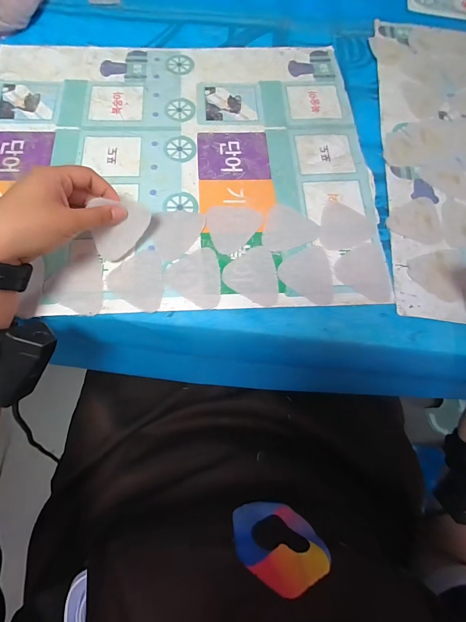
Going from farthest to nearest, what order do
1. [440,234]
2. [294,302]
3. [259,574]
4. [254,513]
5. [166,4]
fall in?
[166,4] → [440,234] → [294,302] → [254,513] → [259,574]

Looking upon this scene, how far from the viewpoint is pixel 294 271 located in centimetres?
33.1

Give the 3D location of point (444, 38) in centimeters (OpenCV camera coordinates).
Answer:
(31.5, -41.1, 44.6)

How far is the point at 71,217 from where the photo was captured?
0.25 meters

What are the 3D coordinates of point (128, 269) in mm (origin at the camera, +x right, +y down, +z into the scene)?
(-110, -46, 315)

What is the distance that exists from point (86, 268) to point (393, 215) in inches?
13.60

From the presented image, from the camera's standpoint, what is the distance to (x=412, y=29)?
44.8cm

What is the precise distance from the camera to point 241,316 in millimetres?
314

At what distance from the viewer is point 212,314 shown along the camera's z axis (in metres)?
0.31

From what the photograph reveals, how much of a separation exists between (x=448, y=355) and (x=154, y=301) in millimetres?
302

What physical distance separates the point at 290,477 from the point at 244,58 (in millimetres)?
545

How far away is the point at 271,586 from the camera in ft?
0.75

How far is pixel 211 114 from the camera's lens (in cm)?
38.0

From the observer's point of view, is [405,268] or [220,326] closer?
[220,326]

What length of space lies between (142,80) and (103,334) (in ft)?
1.11

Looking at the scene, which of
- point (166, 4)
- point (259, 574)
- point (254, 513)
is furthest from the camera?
point (166, 4)

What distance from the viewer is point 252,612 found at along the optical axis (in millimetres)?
216

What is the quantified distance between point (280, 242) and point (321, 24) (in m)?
0.38

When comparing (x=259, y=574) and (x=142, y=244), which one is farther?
(x=142, y=244)

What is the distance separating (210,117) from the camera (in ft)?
1.25

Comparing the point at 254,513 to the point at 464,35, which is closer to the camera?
the point at 254,513

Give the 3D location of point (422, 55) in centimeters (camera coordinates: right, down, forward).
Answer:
(27.4, -37.3, 43.2)

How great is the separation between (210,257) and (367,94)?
33.2cm
